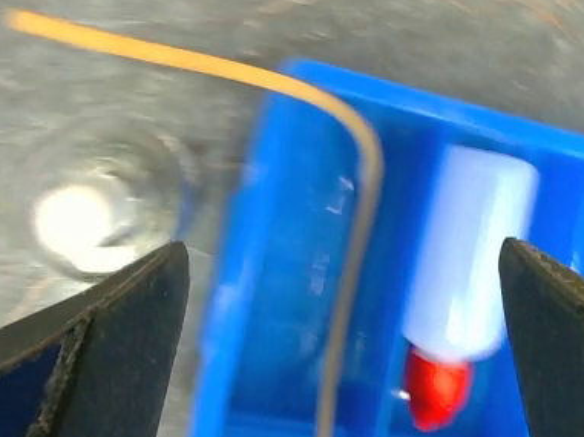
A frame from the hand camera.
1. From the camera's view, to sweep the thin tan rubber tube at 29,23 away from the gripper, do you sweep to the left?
Yes.
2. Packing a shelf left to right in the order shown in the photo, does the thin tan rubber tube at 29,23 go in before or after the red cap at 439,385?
Before.
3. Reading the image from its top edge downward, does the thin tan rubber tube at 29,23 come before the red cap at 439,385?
Yes.
